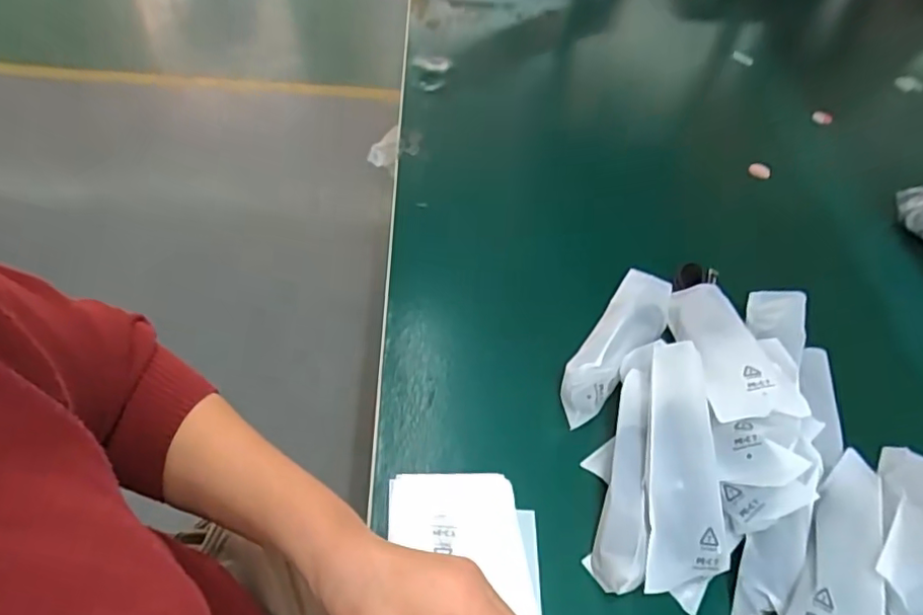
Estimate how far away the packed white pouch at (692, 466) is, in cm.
37.6
